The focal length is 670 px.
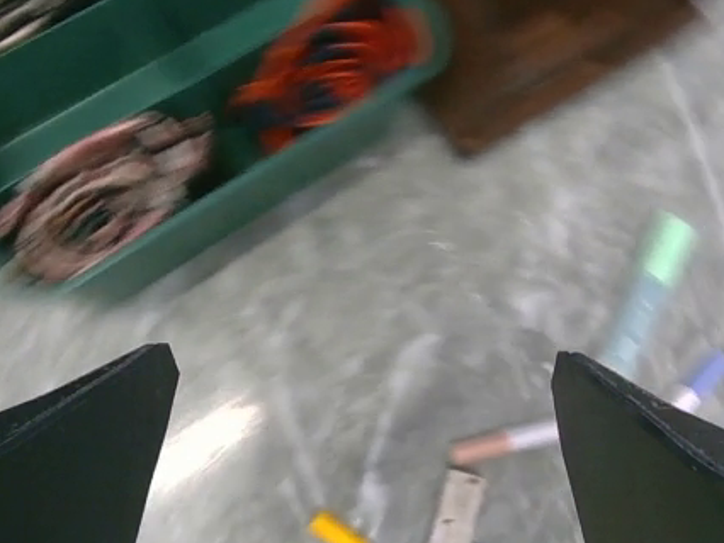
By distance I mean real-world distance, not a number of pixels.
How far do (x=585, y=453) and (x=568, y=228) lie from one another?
295 mm

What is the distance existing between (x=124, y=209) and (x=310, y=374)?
0.13 m

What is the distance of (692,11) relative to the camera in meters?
0.42

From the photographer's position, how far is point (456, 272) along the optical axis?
385 mm

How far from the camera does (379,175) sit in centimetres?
39.6

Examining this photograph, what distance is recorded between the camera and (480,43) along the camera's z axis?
321 mm

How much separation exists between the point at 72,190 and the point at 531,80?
0.25m

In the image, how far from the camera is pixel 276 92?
344mm

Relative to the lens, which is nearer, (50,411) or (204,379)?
(50,411)

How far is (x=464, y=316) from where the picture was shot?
37.9 centimetres

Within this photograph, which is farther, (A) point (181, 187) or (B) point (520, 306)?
(B) point (520, 306)

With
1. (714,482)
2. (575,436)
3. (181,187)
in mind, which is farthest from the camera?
(181,187)

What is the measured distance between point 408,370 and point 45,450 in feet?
0.93

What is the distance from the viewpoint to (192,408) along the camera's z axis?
0.35 meters

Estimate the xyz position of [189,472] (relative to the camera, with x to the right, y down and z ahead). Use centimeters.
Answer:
(-8.9, 10.5, 34.7)

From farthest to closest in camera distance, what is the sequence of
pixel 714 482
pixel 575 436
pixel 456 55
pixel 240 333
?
pixel 240 333
pixel 456 55
pixel 575 436
pixel 714 482

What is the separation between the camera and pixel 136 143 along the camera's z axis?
324 millimetres

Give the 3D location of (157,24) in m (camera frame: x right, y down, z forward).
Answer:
(-0.112, -0.136, 0.371)

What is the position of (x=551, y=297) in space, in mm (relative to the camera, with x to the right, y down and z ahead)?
(111, 16, 386)

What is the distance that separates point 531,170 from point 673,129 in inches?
4.06

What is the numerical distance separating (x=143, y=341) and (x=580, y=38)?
0.957 feet

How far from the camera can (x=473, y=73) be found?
13.37 inches

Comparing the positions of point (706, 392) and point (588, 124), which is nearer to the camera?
point (706, 392)
